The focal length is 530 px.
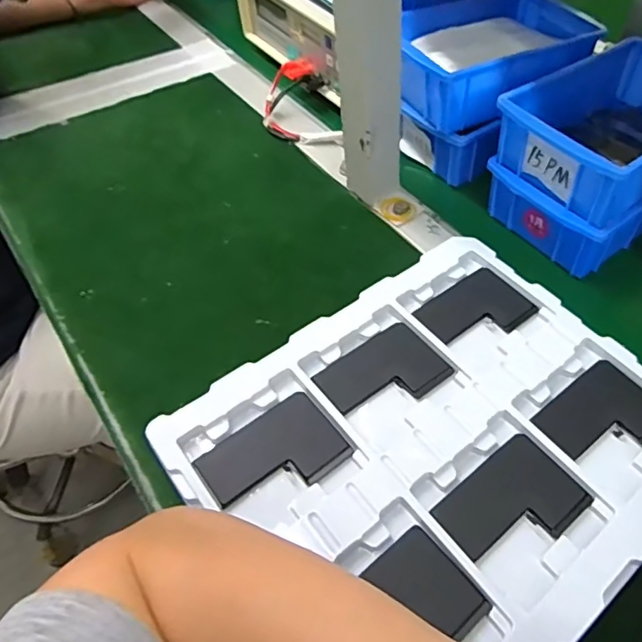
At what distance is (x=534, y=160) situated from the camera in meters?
0.446

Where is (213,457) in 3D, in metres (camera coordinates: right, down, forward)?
(-0.072, 0.096, 0.388)

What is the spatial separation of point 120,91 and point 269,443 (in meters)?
0.571

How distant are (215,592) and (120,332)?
28.6 cm

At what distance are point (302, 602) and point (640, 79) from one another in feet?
1.856

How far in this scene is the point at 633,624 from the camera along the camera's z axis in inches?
11.72

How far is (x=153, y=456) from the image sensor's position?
1.291 feet

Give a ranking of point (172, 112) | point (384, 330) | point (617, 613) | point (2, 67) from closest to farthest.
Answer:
point (617, 613)
point (384, 330)
point (172, 112)
point (2, 67)

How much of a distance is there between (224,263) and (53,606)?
12.97 inches

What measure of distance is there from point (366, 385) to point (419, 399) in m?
0.042

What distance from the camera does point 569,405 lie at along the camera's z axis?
0.379 metres

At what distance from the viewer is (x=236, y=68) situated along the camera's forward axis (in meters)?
0.747

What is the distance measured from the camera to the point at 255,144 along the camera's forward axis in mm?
637

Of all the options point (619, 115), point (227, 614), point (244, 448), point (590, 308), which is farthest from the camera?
point (590, 308)

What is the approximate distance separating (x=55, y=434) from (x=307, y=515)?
543 mm

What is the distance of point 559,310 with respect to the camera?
1.399 feet

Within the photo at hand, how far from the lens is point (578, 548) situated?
31.4 cm

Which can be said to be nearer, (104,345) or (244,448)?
(244,448)

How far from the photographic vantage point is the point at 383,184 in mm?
540

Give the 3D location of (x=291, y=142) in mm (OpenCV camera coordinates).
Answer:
(-29, -207, 637)

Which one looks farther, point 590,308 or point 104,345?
point 590,308

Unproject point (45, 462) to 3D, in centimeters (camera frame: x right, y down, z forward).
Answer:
(-59.3, 31.5, 128.0)

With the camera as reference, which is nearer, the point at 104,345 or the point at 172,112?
the point at 104,345
